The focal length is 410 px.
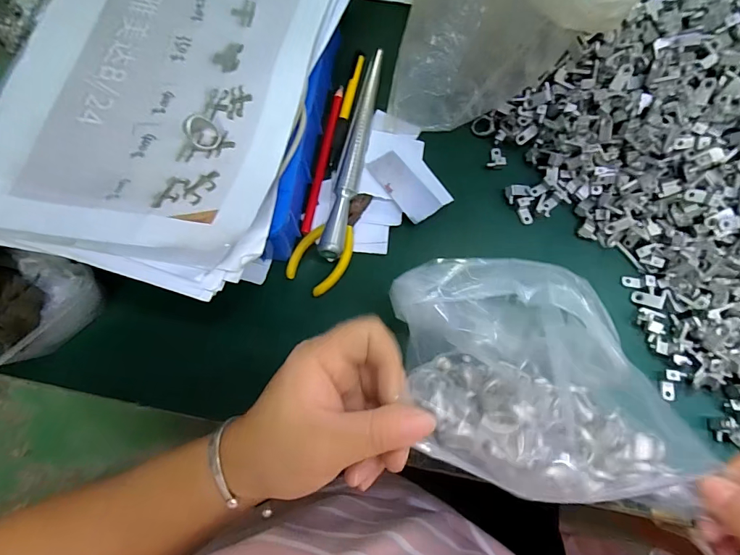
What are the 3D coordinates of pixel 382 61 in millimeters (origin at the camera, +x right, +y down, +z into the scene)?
(13, -230, 431)

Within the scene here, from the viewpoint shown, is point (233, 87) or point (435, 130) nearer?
point (233, 87)

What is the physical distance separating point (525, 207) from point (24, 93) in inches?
15.93

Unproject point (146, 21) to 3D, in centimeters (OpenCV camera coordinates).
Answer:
(-17.3, -19.8, 31.4)

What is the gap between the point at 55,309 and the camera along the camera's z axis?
0.308m

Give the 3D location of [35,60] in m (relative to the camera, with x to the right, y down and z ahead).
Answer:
(-0.239, -0.155, 0.290)

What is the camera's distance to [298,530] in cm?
23.4

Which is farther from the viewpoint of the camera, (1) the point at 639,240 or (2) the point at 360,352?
(1) the point at 639,240

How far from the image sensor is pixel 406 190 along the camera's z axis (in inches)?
14.81

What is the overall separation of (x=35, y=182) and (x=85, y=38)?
0.388ft

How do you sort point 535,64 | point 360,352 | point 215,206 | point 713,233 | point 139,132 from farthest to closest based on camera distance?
point 535,64 > point 713,233 > point 139,132 > point 215,206 > point 360,352

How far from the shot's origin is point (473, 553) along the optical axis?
0.890ft

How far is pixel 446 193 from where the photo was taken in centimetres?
38.2

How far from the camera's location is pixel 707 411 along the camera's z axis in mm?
324

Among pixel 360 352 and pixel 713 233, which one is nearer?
pixel 360 352

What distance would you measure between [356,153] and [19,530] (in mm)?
343

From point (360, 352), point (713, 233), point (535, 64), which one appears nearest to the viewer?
point (360, 352)

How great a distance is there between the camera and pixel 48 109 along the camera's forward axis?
0.290 metres

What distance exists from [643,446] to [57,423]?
48.19 inches

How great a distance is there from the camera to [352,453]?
0.190 metres

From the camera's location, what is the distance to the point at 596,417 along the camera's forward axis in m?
0.241

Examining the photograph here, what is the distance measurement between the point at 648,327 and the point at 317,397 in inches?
11.61

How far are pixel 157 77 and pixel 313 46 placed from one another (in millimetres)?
118
